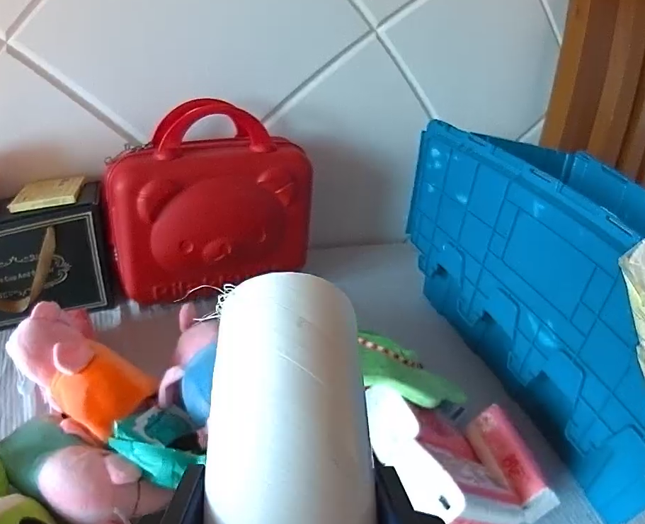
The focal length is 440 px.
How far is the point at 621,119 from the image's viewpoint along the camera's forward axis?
2.734ft

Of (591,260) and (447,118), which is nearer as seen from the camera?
(591,260)

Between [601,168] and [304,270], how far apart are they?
2.053 ft

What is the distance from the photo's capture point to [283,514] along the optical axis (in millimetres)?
78

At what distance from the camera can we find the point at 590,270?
1.270 ft

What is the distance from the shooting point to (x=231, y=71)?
0.655 meters

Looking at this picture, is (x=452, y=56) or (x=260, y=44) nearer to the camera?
(x=260, y=44)

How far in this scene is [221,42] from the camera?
62.4 cm

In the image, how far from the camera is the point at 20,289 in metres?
0.540

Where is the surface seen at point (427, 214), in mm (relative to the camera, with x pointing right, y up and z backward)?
(159, 76, -653)

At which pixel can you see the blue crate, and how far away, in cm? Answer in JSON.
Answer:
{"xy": [549, 319], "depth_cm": 44.2}

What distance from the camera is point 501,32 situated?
793 mm

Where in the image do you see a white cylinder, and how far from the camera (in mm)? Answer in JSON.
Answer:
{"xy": [291, 446], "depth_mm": 91}

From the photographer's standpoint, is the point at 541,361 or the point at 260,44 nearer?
the point at 541,361

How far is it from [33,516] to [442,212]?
0.614 metres

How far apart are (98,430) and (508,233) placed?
1.626 feet

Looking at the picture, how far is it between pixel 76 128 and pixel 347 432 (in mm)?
677

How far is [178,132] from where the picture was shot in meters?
0.555

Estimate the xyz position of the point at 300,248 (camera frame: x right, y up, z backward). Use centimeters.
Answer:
(-3.4, 2.1, -69.0)
